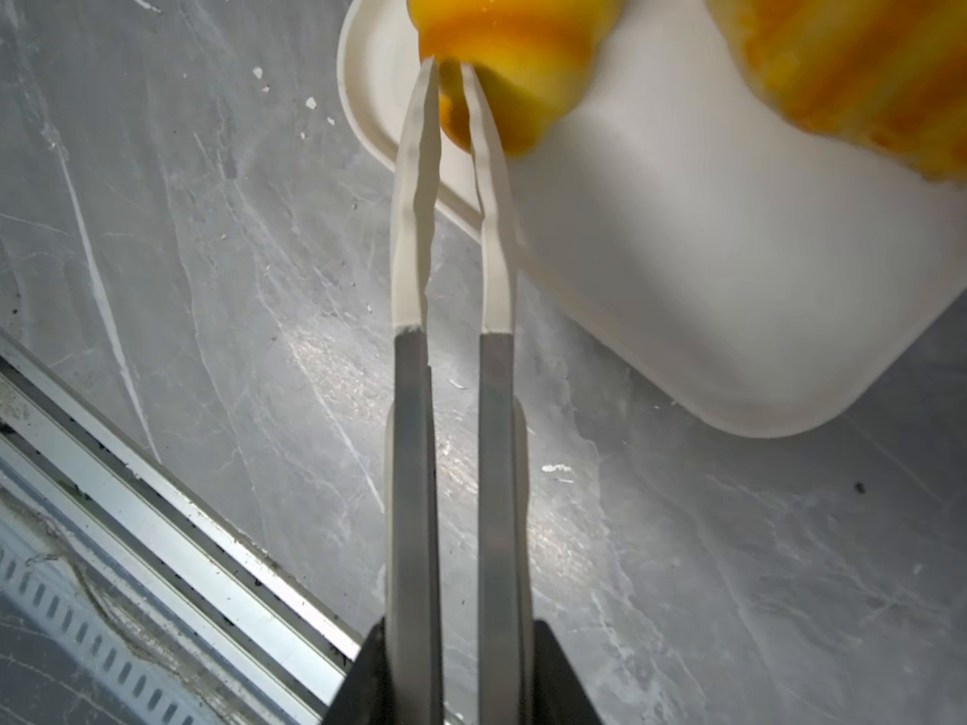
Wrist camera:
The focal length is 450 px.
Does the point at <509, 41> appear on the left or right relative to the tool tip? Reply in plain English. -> Right for the point at <509, 41>.
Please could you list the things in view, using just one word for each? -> Gripper, tray, food, floor, track
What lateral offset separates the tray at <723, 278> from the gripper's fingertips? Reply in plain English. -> 9.9 centimeters to the right, more or less.
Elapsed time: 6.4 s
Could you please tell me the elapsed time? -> 6.4 s
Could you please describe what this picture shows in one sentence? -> A gripper with two slender pale fingers reaches towards a yellow-orange item on a white tray, which rests on a grey marbled surface beside a metal track.
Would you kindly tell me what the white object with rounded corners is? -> A shallow tray or plate
